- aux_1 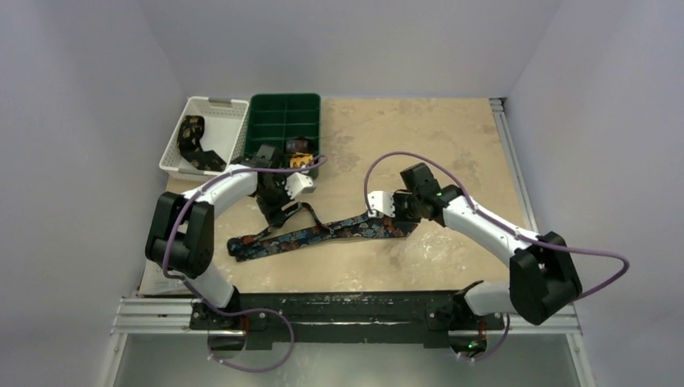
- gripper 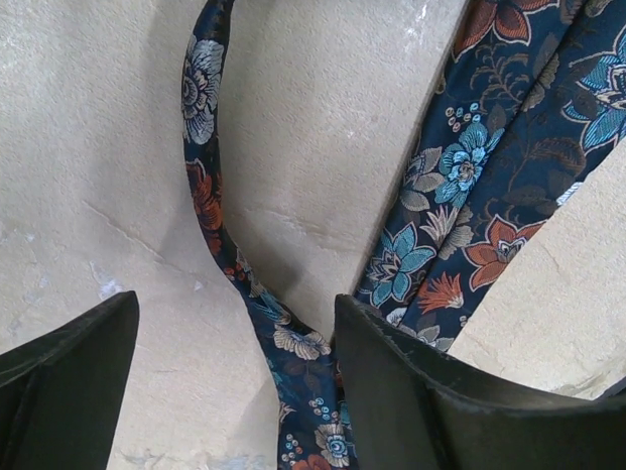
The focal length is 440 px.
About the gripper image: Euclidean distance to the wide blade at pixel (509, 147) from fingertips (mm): 105
